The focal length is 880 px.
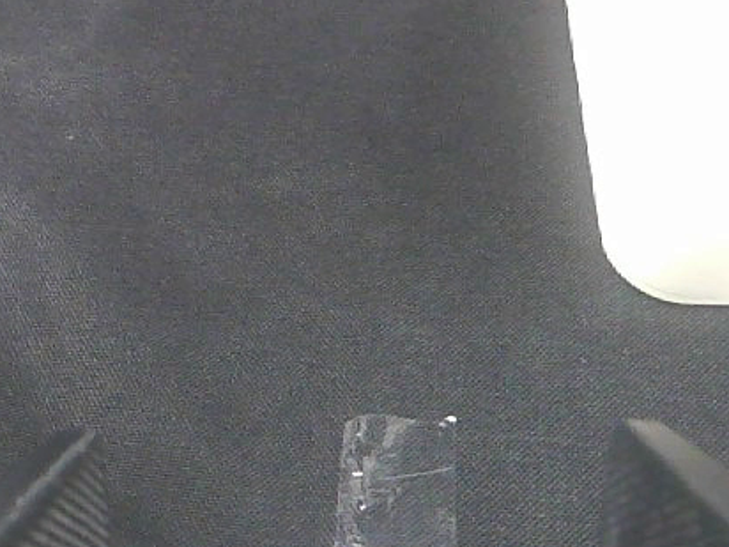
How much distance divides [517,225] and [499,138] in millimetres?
51

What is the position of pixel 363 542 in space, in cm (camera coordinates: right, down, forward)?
(0.0, 9.8, 32.4)

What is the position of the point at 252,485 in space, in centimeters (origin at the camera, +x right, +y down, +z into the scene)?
(-4.3, 8.0, 33.6)

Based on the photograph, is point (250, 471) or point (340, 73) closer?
point (250, 471)

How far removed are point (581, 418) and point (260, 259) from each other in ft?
0.49

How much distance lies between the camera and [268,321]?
374 mm

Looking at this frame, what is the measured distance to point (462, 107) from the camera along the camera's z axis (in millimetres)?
435

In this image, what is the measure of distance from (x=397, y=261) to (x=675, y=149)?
5.14 inches

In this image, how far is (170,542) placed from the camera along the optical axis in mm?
326

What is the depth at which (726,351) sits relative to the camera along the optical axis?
1.179 ft

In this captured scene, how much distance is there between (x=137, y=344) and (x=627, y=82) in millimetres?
221

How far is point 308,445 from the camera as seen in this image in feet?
1.13

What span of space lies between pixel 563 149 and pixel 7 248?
0.849 feet

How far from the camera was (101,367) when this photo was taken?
0.36m

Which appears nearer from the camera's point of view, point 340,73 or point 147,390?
point 147,390

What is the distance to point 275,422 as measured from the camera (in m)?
0.35

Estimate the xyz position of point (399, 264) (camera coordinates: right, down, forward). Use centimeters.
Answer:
(1.5, -0.4, 38.7)

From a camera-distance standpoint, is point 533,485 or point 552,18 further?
point 552,18

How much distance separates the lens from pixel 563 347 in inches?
14.28

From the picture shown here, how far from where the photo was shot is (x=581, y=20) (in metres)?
0.43
